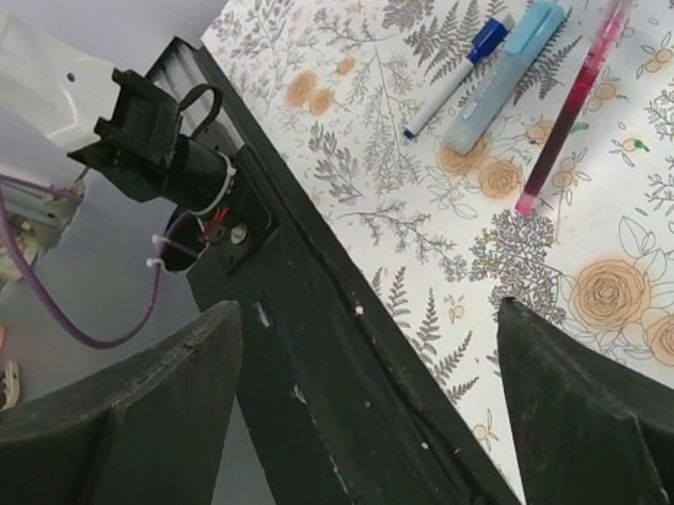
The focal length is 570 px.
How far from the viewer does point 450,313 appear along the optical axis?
355 millimetres

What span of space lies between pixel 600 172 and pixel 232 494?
0.338 m

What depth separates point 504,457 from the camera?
30.3 cm

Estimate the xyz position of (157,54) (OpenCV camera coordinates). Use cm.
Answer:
(-23.9, -26.6, 77.6)

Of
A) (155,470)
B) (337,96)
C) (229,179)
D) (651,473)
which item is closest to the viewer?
(651,473)

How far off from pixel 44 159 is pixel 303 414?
593mm

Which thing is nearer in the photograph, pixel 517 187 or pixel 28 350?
pixel 517 187

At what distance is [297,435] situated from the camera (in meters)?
0.404

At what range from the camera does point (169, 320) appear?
1.836 feet

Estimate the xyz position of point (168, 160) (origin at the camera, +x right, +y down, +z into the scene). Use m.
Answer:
(-0.144, -0.079, 0.499)

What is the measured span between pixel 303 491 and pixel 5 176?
616mm

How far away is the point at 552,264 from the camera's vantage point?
321 mm

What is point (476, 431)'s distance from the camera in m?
0.318

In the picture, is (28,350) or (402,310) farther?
(28,350)

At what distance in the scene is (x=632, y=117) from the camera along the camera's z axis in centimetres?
31.7

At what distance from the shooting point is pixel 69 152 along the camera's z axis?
1.504 ft

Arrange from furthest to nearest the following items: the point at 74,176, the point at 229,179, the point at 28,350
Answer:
the point at 74,176 → the point at 28,350 → the point at 229,179

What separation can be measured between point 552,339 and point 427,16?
41.4cm

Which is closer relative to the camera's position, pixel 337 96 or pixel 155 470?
pixel 155 470

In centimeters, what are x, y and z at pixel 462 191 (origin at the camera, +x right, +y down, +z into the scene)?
(8.5, -4.1, 38.0)

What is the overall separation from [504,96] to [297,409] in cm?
26.1

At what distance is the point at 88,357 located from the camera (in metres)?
0.644

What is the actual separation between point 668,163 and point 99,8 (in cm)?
67.7
